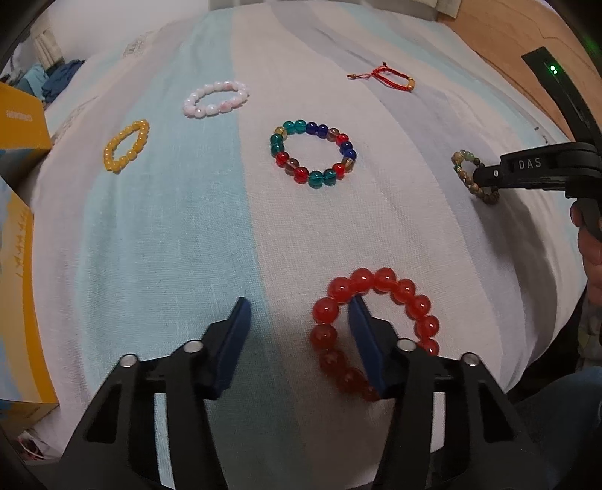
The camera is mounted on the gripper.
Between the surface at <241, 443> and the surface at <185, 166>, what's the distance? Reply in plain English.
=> Going straight from the surface at <241, 443> to the surface at <185, 166> covers 7.3 in.
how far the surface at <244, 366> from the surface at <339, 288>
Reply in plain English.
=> The real-world distance between the surface at <244, 366> and the surface at <339, 288> is approximately 2.5 in.
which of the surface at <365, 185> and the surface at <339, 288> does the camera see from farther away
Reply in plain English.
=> Checking the surface at <365, 185> against the surface at <339, 288>, the farther from the camera turns out to be the surface at <365, 185>.
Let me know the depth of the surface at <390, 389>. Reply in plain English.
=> The surface at <390, 389> has a depth from the camera of 2.4 in.
